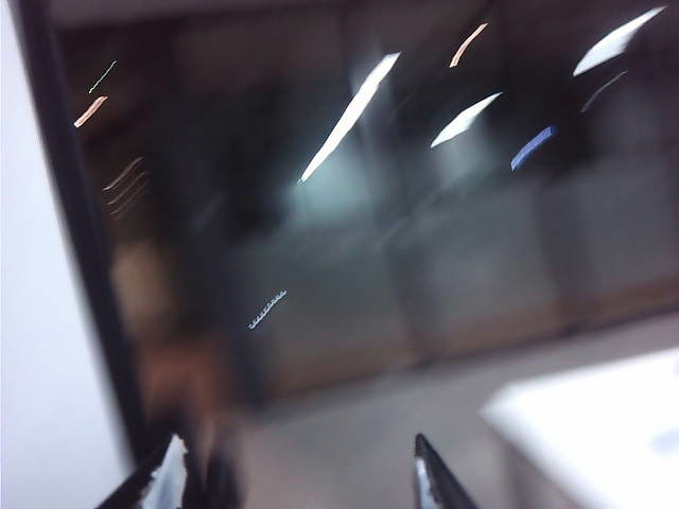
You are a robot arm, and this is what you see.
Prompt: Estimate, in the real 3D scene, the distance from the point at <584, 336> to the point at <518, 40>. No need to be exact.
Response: 1.9 meters.

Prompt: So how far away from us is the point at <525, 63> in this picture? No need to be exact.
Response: 2.9 meters.

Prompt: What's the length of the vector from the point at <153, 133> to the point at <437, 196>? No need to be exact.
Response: 1.7 meters.

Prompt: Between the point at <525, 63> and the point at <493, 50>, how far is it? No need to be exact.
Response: 0.2 meters.

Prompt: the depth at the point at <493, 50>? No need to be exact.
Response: 2.9 meters.

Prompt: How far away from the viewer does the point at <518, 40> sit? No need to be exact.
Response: 2.9 meters.

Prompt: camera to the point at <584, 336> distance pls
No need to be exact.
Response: 3.1 meters.

